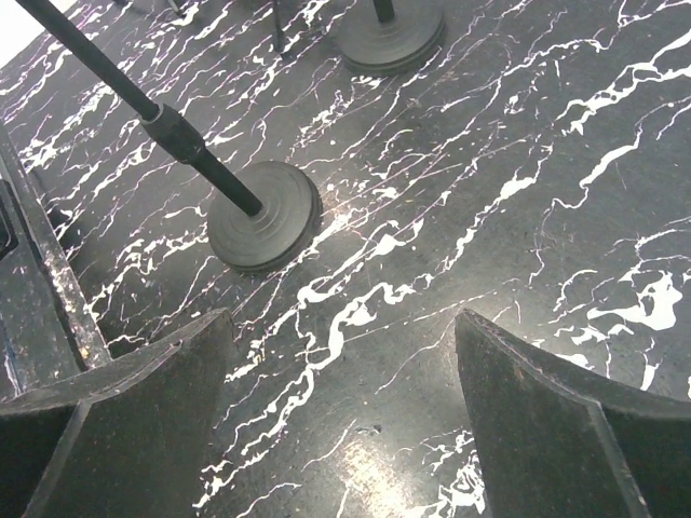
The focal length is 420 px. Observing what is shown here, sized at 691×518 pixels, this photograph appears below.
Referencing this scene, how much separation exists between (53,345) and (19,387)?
0.048m

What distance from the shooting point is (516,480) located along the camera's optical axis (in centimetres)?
9.5

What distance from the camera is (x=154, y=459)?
0.089 meters

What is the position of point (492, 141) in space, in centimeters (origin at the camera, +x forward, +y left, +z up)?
(34.9, -12.1, 10.1)

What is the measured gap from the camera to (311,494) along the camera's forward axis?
295mm

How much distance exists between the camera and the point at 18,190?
1.751ft

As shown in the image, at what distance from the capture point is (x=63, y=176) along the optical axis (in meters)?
0.511

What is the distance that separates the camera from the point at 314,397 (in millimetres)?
319

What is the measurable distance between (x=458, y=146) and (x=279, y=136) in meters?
0.178

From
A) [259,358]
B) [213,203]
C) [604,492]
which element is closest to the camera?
[604,492]

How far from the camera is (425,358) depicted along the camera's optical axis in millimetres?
304

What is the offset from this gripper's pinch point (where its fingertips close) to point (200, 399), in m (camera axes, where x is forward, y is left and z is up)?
(-0.033, 0.039, -0.018)

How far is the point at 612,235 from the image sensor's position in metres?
0.294

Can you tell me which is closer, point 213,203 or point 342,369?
point 342,369

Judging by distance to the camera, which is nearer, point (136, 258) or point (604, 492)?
point (604, 492)

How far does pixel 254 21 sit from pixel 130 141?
8.13 inches

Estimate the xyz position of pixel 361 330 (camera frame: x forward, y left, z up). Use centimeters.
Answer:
(32.6, -1.2, -5.2)

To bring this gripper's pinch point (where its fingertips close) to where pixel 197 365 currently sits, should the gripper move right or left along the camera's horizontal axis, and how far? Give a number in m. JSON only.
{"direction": "left", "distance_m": 0.039}

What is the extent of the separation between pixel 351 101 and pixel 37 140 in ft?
1.445

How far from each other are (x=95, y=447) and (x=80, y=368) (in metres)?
0.404

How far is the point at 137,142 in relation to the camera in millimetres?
490

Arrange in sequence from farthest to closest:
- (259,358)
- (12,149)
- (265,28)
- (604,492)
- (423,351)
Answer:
(12,149), (265,28), (259,358), (423,351), (604,492)

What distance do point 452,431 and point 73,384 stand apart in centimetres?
25.2

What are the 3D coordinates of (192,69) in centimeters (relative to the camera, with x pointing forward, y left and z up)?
(50.6, 18.5, 23.4)

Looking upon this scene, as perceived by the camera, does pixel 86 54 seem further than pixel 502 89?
No

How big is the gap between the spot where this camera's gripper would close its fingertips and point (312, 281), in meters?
0.207

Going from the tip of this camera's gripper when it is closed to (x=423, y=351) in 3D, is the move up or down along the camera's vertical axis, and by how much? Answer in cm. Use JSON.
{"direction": "down", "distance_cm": 4.4}
